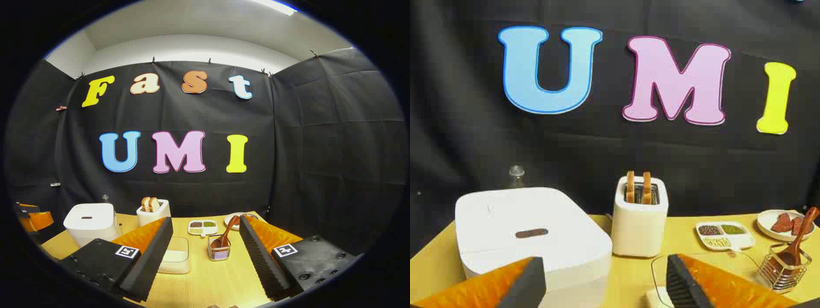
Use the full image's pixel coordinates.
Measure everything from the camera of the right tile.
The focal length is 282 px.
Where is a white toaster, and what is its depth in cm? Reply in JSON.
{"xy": [640, 216], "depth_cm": 59.2}
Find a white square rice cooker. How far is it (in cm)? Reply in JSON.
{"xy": [530, 245], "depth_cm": 34.7}
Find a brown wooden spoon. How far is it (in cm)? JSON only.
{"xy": [800, 234], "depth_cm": 46.5}
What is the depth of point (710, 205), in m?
0.903
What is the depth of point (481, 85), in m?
0.833
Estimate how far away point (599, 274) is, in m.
0.370
